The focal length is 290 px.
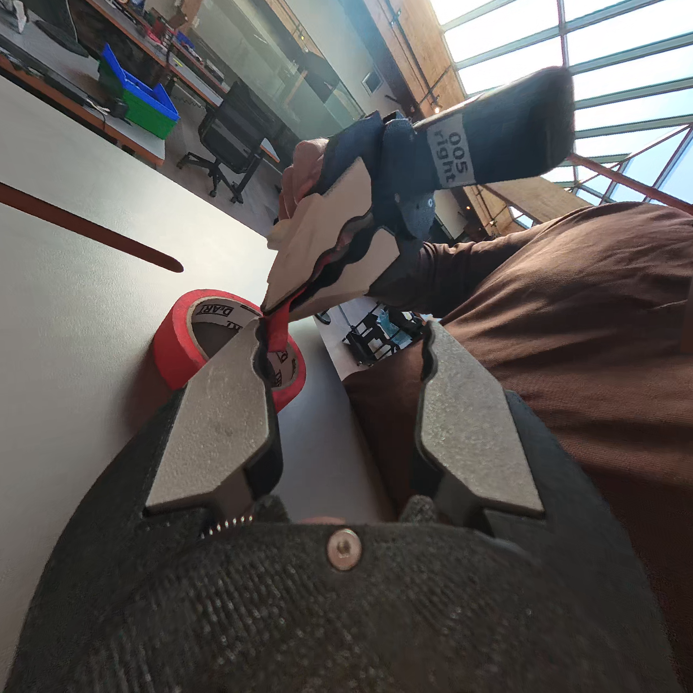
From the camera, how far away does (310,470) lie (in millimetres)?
193

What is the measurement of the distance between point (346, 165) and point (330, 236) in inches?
1.59

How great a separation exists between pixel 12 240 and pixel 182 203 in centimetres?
18.9

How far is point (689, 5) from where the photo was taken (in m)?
3.970

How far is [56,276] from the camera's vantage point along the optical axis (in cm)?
15.6

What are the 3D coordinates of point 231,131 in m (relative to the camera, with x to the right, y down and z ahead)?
(-1.172, -2.185, 2.956)

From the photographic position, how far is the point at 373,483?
0.230 metres

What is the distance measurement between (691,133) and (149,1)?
9.028 m

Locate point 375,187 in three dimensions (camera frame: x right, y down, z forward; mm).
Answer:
(18, -98, 179)

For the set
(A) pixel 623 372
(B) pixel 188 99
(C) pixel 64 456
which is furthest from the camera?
(B) pixel 188 99

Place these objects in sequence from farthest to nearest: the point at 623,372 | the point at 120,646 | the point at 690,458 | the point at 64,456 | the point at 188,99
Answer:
1. the point at 188,99
2. the point at 623,372
3. the point at 690,458
4. the point at 64,456
5. the point at 120,646

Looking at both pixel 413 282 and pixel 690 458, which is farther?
pixel 413 282

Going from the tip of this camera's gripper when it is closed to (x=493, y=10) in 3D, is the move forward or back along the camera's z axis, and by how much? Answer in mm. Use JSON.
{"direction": "forward", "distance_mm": 4814}

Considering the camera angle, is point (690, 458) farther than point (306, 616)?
Yes

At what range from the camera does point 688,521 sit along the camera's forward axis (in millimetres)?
150

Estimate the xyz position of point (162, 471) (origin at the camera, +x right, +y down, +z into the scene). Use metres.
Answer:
(-0.042, 0.028, 0.066)

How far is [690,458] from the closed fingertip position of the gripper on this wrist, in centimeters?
20.1

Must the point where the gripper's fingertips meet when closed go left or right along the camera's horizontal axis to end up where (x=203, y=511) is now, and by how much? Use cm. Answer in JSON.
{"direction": "left", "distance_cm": 2.9}

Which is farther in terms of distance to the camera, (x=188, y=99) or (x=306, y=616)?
(x=188, y=99)

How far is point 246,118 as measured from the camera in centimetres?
287.0

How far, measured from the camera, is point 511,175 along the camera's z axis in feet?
0.540

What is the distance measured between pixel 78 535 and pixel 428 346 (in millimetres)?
104

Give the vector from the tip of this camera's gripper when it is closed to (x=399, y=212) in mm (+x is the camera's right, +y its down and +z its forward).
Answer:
(34, -70, 33)

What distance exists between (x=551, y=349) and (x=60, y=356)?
0.310 m

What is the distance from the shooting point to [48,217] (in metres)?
0.178

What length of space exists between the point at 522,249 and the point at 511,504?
1.168ft

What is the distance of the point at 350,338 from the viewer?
3.032 m
